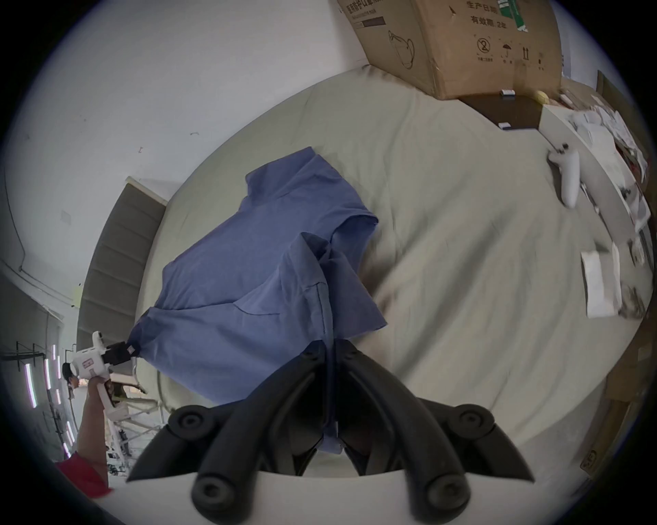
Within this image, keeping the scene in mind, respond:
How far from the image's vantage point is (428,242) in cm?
20.7

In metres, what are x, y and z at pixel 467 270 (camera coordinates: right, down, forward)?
(0.151, 0.009, 0.177)

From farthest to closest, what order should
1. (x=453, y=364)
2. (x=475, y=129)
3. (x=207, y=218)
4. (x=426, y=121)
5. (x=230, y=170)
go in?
1. (x=230, y=170)
2. (x=207, y=218)
3. (x=426, y=121)
4. (x=475, y=129)
5. (x=453, y=364)

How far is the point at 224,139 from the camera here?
32.05 inches

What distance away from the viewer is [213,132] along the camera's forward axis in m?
0.755

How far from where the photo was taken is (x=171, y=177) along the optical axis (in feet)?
2.962

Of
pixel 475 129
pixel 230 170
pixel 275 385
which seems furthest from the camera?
pixel 230 170

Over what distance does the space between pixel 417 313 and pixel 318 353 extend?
0.140 metres

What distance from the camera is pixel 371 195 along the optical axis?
0.265 m

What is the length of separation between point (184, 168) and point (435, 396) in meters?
1.425

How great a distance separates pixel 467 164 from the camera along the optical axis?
8.41 inches

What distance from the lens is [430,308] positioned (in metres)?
0.182

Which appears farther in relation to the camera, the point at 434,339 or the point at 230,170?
the point at 230,170

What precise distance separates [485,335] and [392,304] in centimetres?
11.0

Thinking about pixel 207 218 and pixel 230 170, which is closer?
pixel 207 218

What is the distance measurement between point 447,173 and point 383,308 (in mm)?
210

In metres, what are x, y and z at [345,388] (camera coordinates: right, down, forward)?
(0.008, 0.057, 0.076)

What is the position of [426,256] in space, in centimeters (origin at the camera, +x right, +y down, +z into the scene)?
(11.2, -0.7, 20.2)

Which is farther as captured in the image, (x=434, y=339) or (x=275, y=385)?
(x=434, y=339)

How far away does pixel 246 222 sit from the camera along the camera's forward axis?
13.55 inches

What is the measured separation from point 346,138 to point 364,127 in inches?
1.91

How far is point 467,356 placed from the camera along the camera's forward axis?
0.483 ft

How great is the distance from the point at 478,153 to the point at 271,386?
0.368 m
